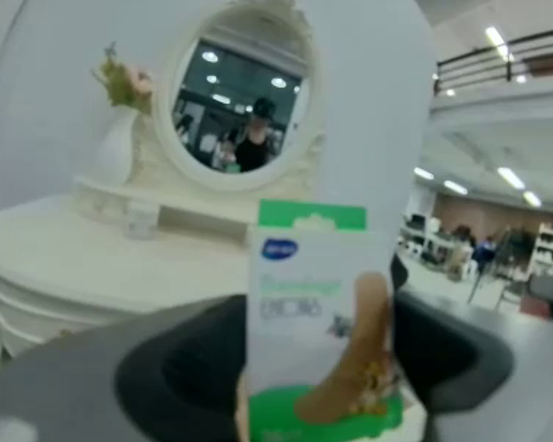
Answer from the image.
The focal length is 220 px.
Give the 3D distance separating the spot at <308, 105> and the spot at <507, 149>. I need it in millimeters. 4051
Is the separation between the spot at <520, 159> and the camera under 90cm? Nope.
